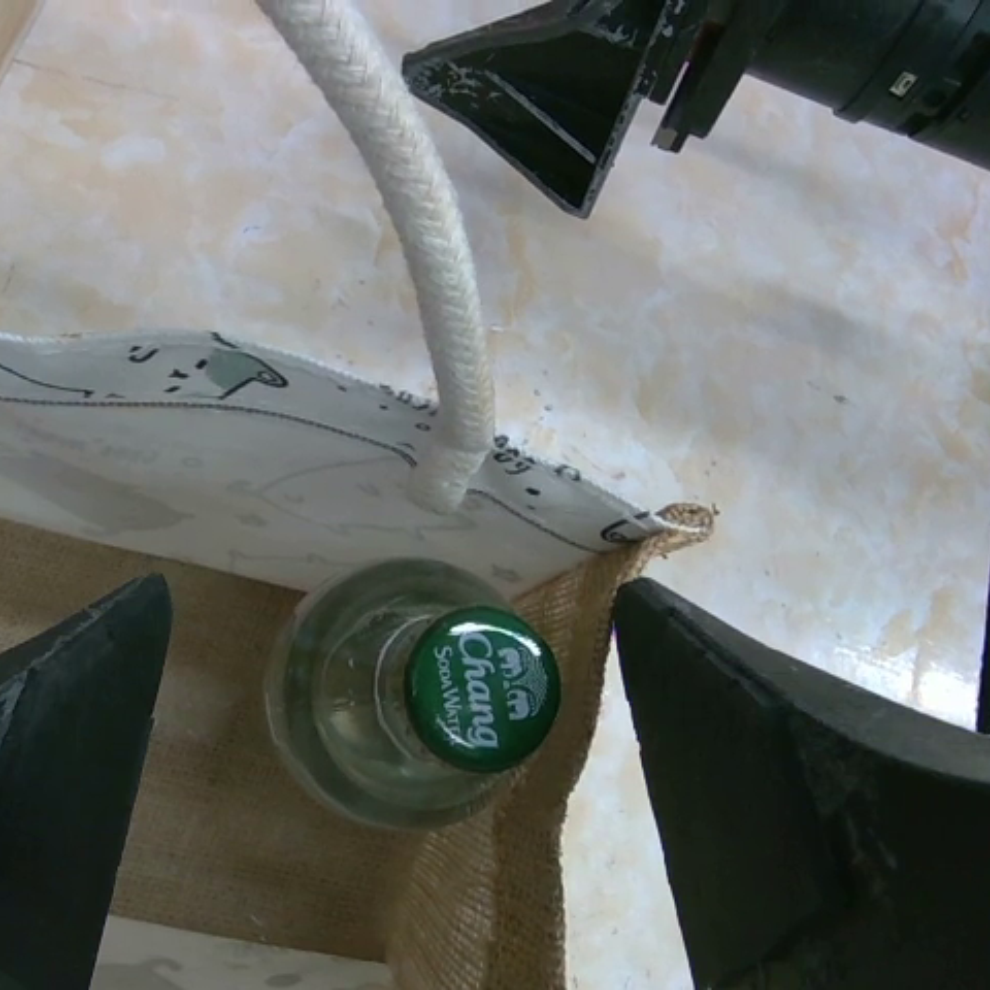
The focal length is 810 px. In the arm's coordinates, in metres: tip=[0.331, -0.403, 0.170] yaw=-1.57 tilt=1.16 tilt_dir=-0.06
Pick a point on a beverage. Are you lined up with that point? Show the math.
Beverage: at (430, 691)
Going straight down, the gripper lands at: (378, 618)
Gap right in the image ≈ 0.005 m
Gap up in the image ≈ -0.017 m
Image right, in the arm's axes = (cos(yaw), sin(yaw)) = (cos(-1.57), sin(-1.57)) = (0.001, -1.000)
Image up, in the arm's axes = (-sin(yaw), cos(yaw)) = (1.000, 0.001)
Move = gap right × image right + gap up × image up = 0.005 × (0.001, -1.000) + (-0.017) × (1.000, 0.001) = (-0.017, -0.005) m
Goal = tip + move = (0.331, -0.403) + (-0.017, -0.005) = (0.314, -0.408) m
Distance to move = √((-0.017)² + (-0.005)²) = 0.018 m
Lined up (within 0.02 m)? 0.018 < 0.02, so yes
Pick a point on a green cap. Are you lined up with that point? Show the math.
Green cap: at (483, 687)
Going straight down, the gripper lands at: (378, 618)
Gap right in the image ≈ 0.013 m
Gap up in the image ≈ -0.016 m
Image right, in the arm's axes = (cos(yaw), sin(yaw)) = (cos(-1.57), sin(-1.57)) = (0.001, -1.000)
Image up, in the arm's axes = (-sin(yaw), cos(yaw)) = (1.000, 0.001)
Move = gap right × image right + gap up × image up = 0.013 × (0.001, -1.000) + (-0.016) × (1.000, 0.001) = (-0.016, -0.013) m
Goal = tip + move = (0.331, -0.403) + (-0.016, -0.013) = (0.315, -0.416) m
Distance to move = √((-0.016)² + (-0.013)²) = 0.021 m
Lined up (within 0.02 m)? 0.021 ≥ 0.02, so no
